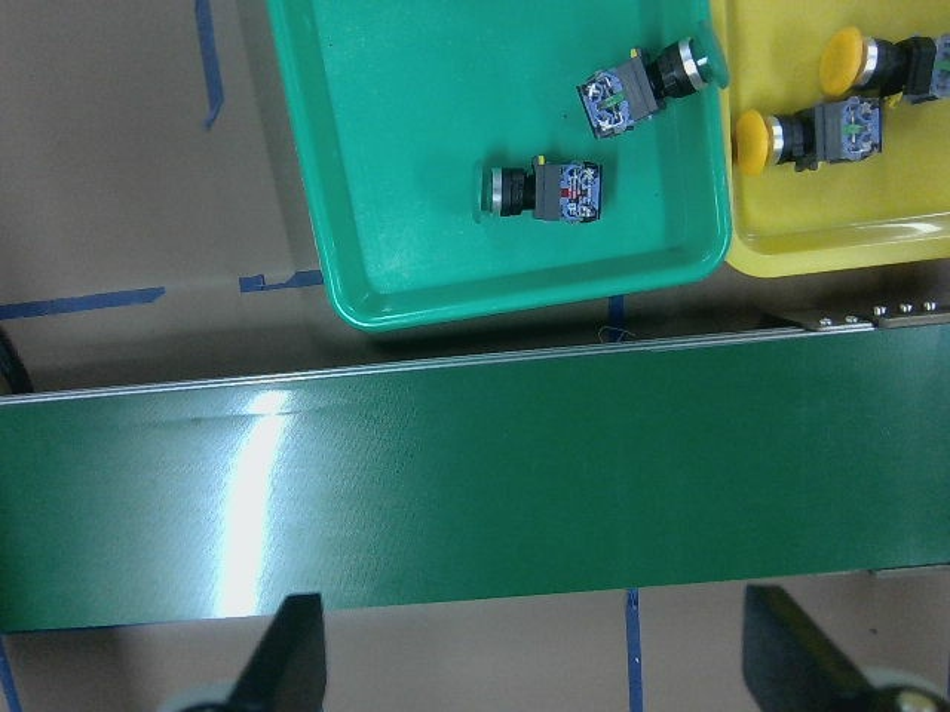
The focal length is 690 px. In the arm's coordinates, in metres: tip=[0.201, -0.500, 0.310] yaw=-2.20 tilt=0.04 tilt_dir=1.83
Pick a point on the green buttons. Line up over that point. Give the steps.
Green buttons: pixel (544, 190)
Going straight down, the gripper lands at: (510, 395)
Offset right in the image ≈ 0.023 m
Offset up in the image ≈ 0.118 m
Image right, in the arm's axes = (cos(yaw), sin(yaw)) = (cos(-2.20), sin(-2.20)) = (-0.589, -0.808)
Image up, in the arm's axes = (-sin(yaw), cos(yaw)) = (0.808, -0.589)
Move = offset right * image right + offset up * image up = 0.023 * (-0.589, -0.808) + 0.118 * (0.808, -0.589) = (0.082, -0.088) m
New position = tip + move = (0.201, -0.500) + (0.082, -0.088) = (0.283, -0.588) m
Distance to move = sqrt(0.082^2 + (-0.088)^2) = 0.120 m
Already lined up (within 0.02 m)? 0.120 >= 0.02, so no
